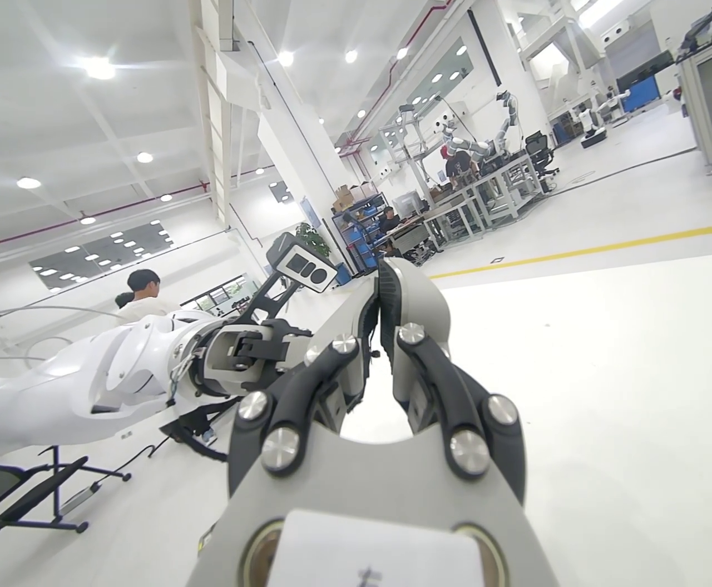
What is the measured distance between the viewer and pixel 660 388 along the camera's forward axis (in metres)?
0.24

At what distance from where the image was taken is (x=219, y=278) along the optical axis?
22.760ft

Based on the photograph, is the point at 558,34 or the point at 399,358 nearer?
the point at 399,358

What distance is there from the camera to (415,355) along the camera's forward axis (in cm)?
8.0

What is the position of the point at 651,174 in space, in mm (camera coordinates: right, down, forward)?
(3061, -1122, 2772)

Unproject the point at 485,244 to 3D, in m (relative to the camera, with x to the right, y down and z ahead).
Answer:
(1.494, -0.416, 3.403)

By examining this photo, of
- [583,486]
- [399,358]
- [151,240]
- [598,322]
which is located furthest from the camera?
[151,240]

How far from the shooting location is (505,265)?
2473 millimetres

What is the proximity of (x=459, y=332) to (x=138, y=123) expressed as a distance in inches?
280.41

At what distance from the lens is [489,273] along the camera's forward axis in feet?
8.23

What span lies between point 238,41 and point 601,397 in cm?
648.5

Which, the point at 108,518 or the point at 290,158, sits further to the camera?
the point at 290,158

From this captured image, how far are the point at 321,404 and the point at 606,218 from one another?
10.413ft

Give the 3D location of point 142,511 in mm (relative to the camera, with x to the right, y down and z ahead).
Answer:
(-1667, 1685, 1748)

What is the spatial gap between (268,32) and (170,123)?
9.085ft

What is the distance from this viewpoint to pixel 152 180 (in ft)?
20.18

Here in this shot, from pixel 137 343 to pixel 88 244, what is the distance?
28.537 feet

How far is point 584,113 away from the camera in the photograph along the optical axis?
491.2cm

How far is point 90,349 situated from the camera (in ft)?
0.88

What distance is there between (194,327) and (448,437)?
0.849 ft

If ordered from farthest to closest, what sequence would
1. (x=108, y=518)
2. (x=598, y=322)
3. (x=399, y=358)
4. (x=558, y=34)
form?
(x=558, y=34), (x=108, y=518), (x=598, y=322), (x=399, y=358)

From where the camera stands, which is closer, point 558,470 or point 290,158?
point 558,470

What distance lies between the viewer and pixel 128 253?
6198mm
